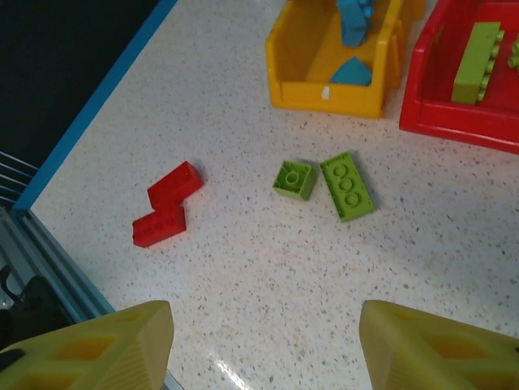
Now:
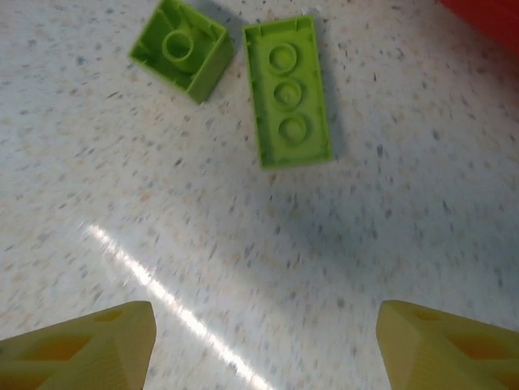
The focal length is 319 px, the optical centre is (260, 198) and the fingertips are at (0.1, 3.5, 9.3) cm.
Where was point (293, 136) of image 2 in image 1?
[352, 202]
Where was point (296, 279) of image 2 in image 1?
[375, 277]
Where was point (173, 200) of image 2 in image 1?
[300, 250]
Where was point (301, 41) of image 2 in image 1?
[346, 162]
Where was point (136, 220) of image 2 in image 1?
[282, 265]
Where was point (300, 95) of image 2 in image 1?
[351, 184]
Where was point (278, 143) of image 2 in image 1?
[345, 207]
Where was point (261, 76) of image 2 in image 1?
[331, 181]
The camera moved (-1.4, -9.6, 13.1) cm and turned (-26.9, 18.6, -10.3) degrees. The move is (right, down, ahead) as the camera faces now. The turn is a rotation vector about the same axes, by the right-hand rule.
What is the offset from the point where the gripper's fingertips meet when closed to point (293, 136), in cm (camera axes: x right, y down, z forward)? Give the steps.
Same point in image 1: (352, 202)
Lens distortion: small
With the camera's turn undone = (352, 202) rotated by (26.9, -18.6, 10.3) degrees = (260, 53)
Disparity in y = 53 - 136 = -83 px
Pixels from centre = 53 - 198 = -145 px
Depth = (focal length * move down - pixels from centre * move ahead) / disparity = (319 * (-9.6) - (-145) * 13.1) / (-83) = (-3062.4 - (-1899.5)) / (-83) = -1162.9 / (-83) = 14.0 cm
Right of the camera = (x - centre x) * depth / focal length = (293 - 260) * 14.0 / 319 = 1.4 cm
Down from the camera = (y - centre y) * depth / focal length = (136 - 198) * 14.0 / 319 = -2.7 cm
From the fingertips = (right, down, depth) - fingertips = (1.4, -2.7, 14.0) - (0.1, 3.5, 9.3) = (1.3, -6.2, 4.7) cm
Would closing now pinch that exact spot? no
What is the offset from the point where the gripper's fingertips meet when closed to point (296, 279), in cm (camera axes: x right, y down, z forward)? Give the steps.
Same point in image 1: (375, 277)
Lens distortion: small
With the camera's turn undone = (375, 277) rotated by (26.9, -18.6, 10.3) degrees = (263, 133)
Disparity in y = 133 - 279 = -146 px
Pixels from centre = 133 - 198 = -65 px
Depth = (focal length * move down - pixels from centre * move ahead) / disparity = (319 * (-9.6) - (-65) * 13.1) / (-146) = (-3062.4 - (-851.5)) / (-146) = -2210.9 / (-146) = 15.1 cm
Right of the camera = (x - centre x) * depth / focal length = (296 - 260) * 15.1 / 319 = 1.7 cm
Down from the camera = (y - centre y) * depth / focal length = (279 - 198) * 15.1 / 319 = 3.8 cm
From the fingertips = (right, down, depth) - fingertips = (1.7, 3.8, 15.1) - (0.1, 3.5, 9.3) = (1.6, 0.3, 5.8) cm
Would closing now pinch that exact spot? no
